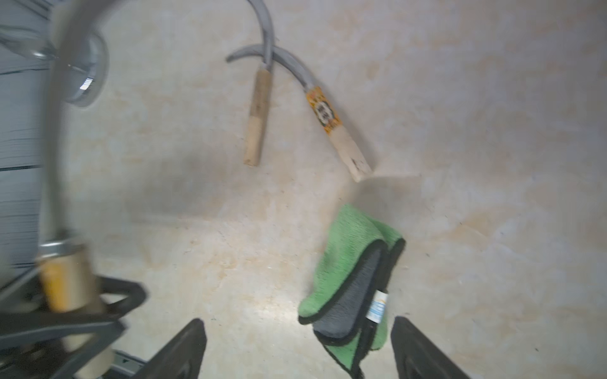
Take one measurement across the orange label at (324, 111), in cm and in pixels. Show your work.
True span ≈ 5.8 cm
Opposite edges: (310, 89), (334, 128)
Apparent span = √((334 − 310)² + (128 − 89)²) = 46 px
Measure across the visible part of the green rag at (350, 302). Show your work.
True span ≈ 13.5 cm
Opposite edges: (330, 354), (382, 223)
Apparent span = √((382 − 330)² + (354 − 223)²) = 141 px
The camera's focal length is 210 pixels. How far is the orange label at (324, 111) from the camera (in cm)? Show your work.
Depth = focal length × true span / apparent span = 210 × 5.8 / 46 = 26.5 cm
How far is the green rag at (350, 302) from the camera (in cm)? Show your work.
Depth = focal length × true span / apparent span = 210 × 13.5 / 141 = 20.1 cm
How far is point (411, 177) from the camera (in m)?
0.246
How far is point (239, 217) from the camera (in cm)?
32.1
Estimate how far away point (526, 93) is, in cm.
21.4
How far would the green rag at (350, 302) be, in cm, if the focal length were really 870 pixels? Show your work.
Depth = focal length × true span / apparent span = 870 × 13.5 / 141 = 83.3 cm
